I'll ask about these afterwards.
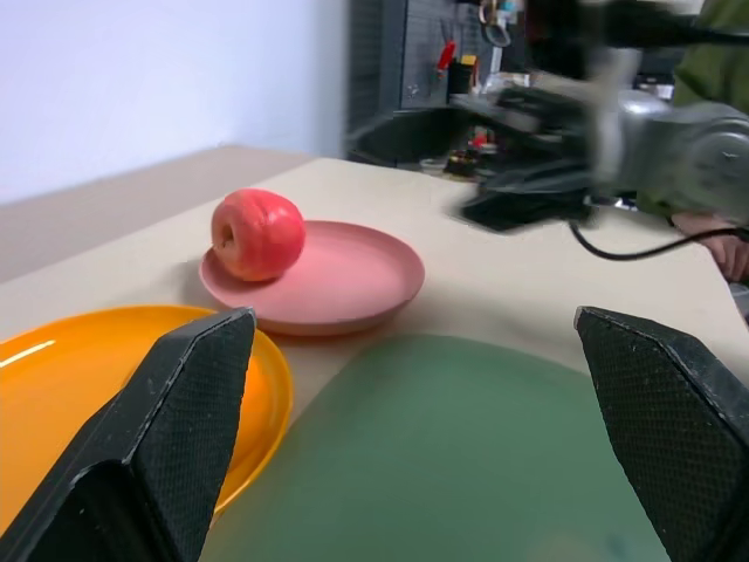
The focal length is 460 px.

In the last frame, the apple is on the left.
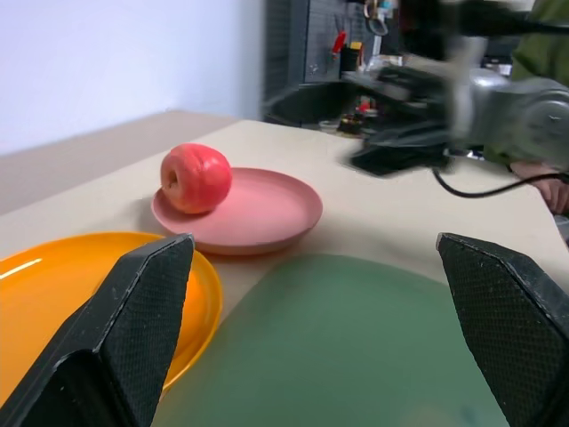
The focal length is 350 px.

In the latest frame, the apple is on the left.
